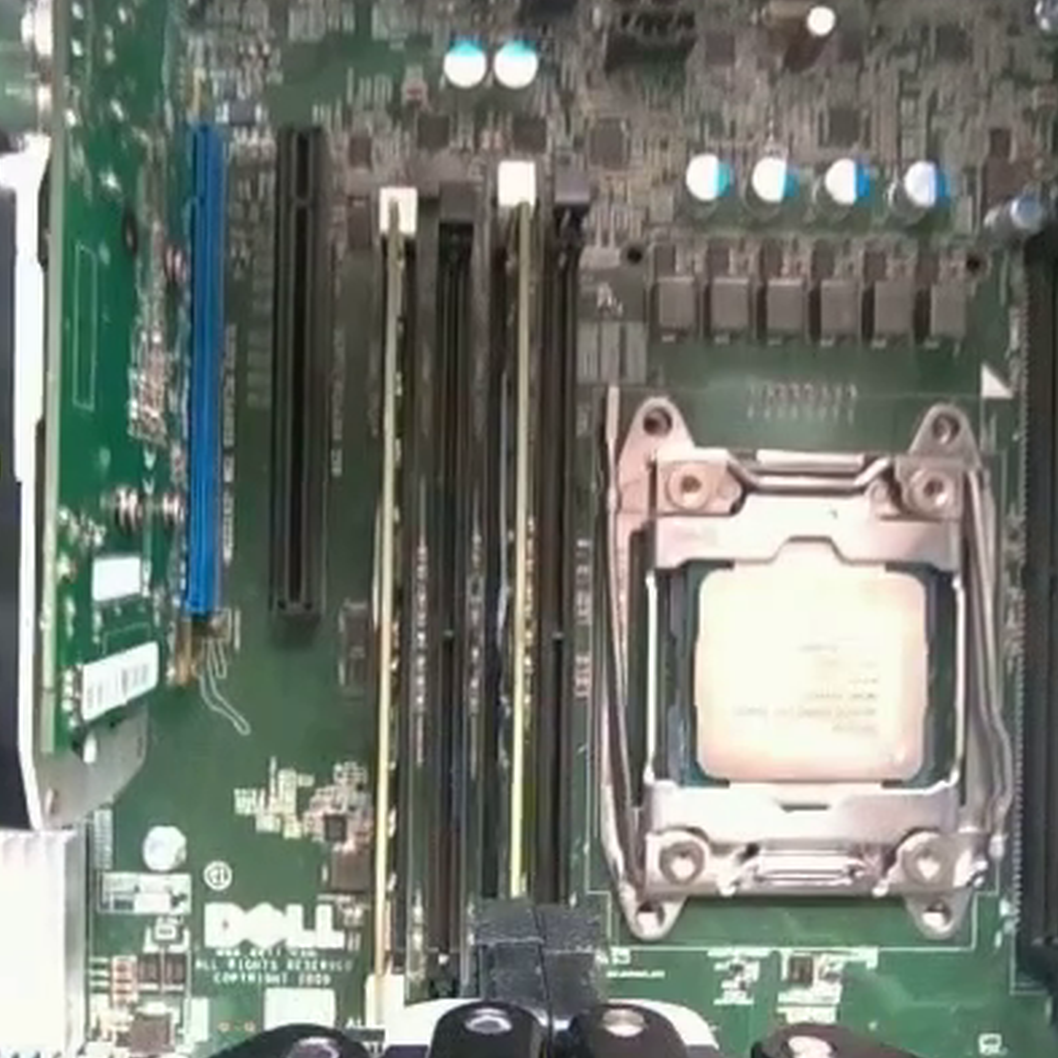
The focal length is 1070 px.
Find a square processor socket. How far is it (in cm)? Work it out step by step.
Pixel: (808, 652)
Opposite edges: (695, 666), (927, 666)
Apparent size = 927 - 695 = 232 px
Real size ≈ 4.4 cm
Depth = focal length · real size / apparent size = 1070 · 4.4 / 232 = 20.3 cm
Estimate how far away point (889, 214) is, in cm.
20.5
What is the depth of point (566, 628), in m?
0.203
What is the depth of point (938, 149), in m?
0.206
